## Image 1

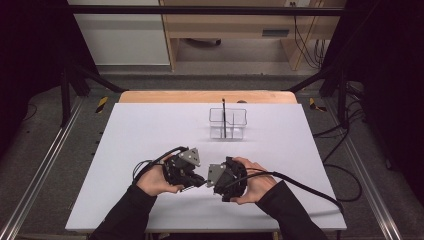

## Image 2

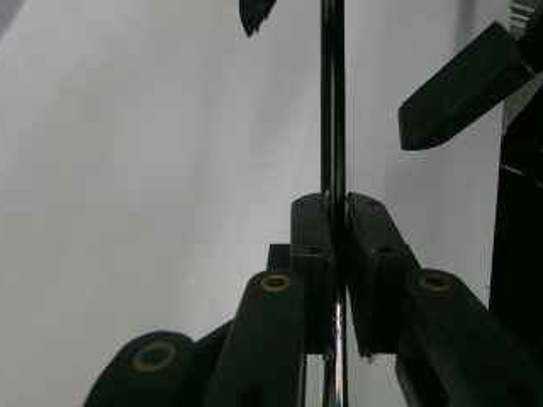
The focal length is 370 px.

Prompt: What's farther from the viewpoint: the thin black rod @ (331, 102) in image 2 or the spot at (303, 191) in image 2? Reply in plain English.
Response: Of the thin black rod @ (331, 102) in image 2 and the spot at (303, 191) in image 2, the more distant from the viewpoint is the spot at (303, 191) in image 2.

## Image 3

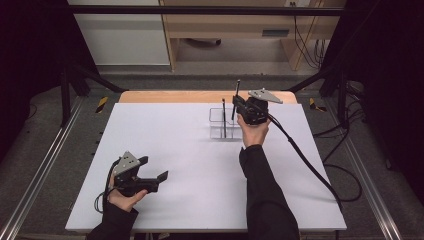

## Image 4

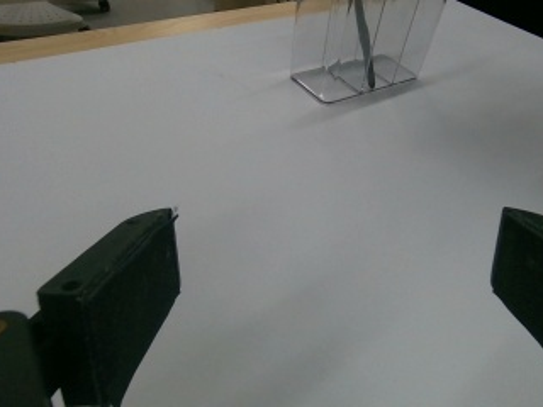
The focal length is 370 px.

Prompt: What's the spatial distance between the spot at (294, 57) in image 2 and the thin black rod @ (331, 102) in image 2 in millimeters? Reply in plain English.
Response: In the real scene, the spot at (294, 57) in image 2 and the thin black rod @ (331, 102) in image 2 are separated by 153 millimeters, point to point.

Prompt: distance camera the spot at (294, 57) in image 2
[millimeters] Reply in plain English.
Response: The distance between the lens and the spot at (294, 57) in image 2 is 228 millimeters.

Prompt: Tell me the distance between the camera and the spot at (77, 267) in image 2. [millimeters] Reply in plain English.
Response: The depth of the spot at (77, 267) in image 2 is 185 millimeters.

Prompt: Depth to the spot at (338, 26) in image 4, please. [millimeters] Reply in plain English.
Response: The spot at (338, 26) in image 4 is at a depth of 275 millimeters.

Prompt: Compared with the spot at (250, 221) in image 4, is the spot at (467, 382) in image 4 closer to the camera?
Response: Yes.

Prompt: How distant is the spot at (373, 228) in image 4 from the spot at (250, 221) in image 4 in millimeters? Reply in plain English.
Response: The distance separating the spot at (250, 221) in image 4 and the spot at (373, 228) in image 4 is roughly 78 millimeters.

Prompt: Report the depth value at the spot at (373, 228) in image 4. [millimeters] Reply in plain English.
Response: Along the camera's viewing axis, the spot at (373, 228) in image 4 is 229 millimeters out.

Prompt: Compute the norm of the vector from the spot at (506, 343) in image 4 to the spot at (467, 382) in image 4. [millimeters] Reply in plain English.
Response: Between the spot at (506, 343) in image 4 and the spot at (467, 382) in image 4, the distance is 34 millimeters.

